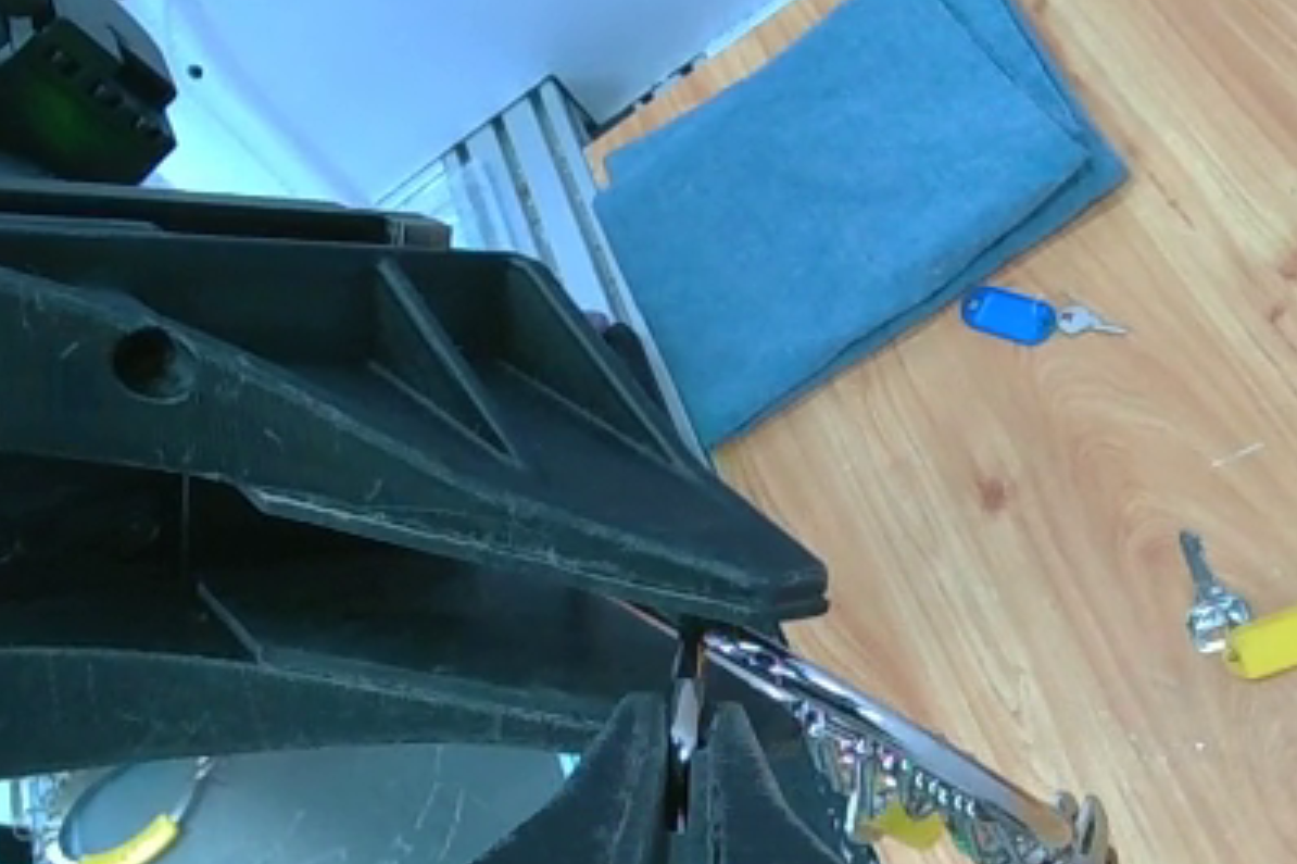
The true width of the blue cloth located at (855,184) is 0.239m.
